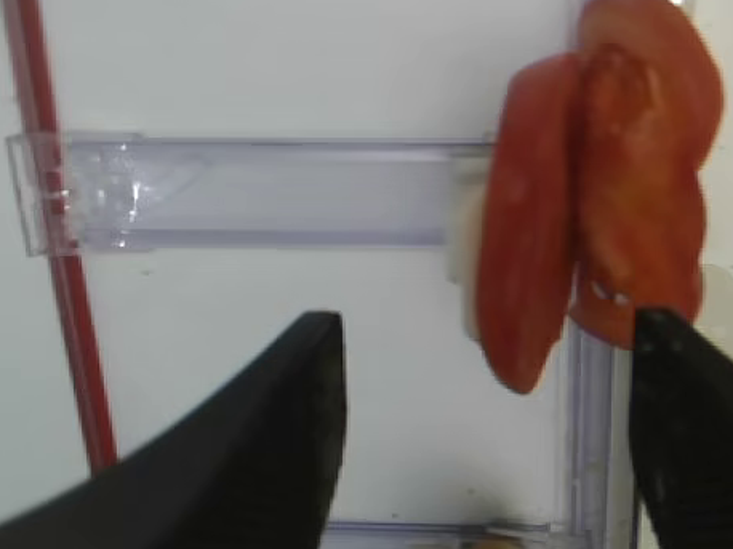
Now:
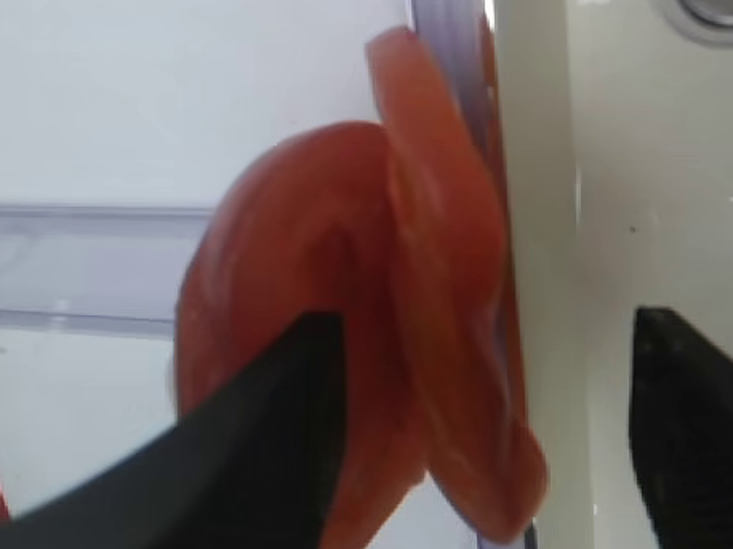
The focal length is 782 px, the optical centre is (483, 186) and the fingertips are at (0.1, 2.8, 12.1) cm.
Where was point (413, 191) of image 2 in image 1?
[651, 89]
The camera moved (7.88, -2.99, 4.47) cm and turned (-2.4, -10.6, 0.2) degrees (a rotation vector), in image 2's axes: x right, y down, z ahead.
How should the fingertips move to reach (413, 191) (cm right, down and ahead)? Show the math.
Same point in image 1: (651, 89)
Lens distortion: small
Corrected for the turn = (651, 89) rotated by (2.4, 10.6, -0.2) degrees = (812, 48)
Parallax in x = 812 - 413 = 399 px
Pixels from centre = 812 - 483 = 329 px
Depth = (focal length · move right - pixels from centre · move ahead) / parallax = (782 · 7.88 - 329 · 4.47) / 399 = (6162.16 - 1470.63) / 399 = 4691.53 / 399 = 11.8 cm
Right of the camera = (x - centre x) · depth / focal length = (413 - 483) · 11.8 / 782 = -1.1 cm
Down from the camera = (y - centre y) · depth / focal length = (191 - 186) · 11.8 / 782 = 0.1 cm
From the fingertips = (right, down, depth) - fingertips = (-1.1, 0.1, 11.8) - (0.1, 2.8, 12.1) = (-1.2, -2.7, -0.3) cm
Between the fingers? no
